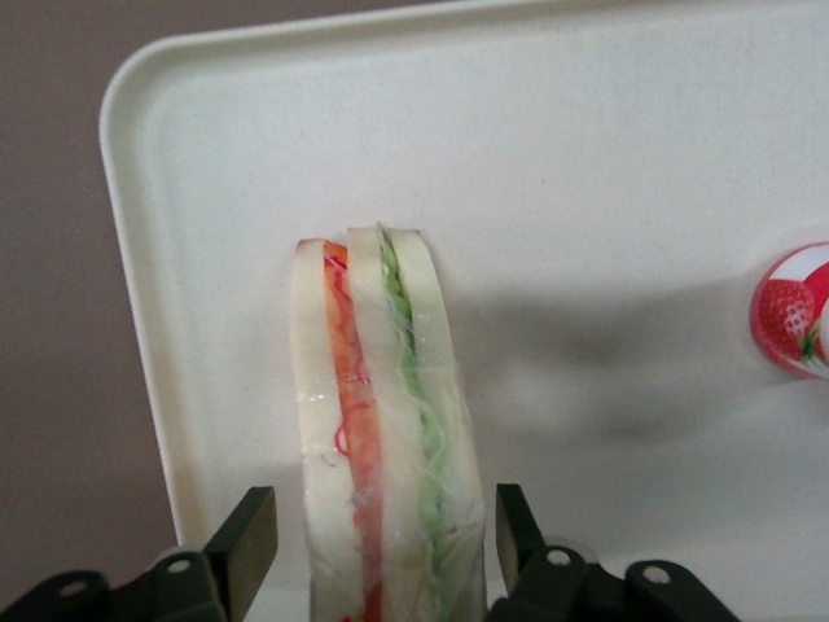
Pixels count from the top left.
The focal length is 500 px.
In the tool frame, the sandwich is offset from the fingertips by 0.3cm right, 2.9cm up and 2.9cm back.
